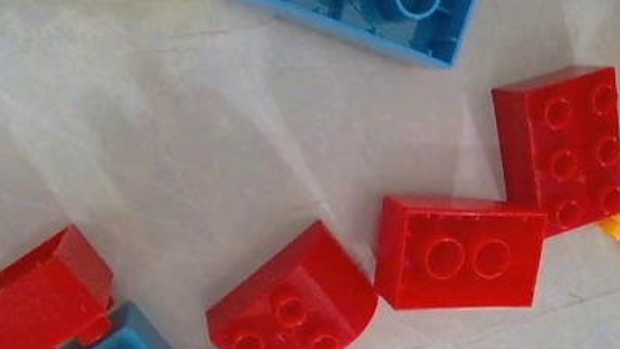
### Which of the two gets the smaller horizontal pixel coordinate, the rounded red brick near (290, 309) or the square red brick near (558, 146)?
The rounded red brick

### If the image were rotated 90 degrees counterclockwise, would the small red brick near (34, 301) be below or above the square red brick near (558, 146)?
Below

### If the two-stud red brick near (458, 252) slid into the small red brick near (34, 301), which way would the small red brick near (34, 301) get knocked from the camera's view, right or left?
Left

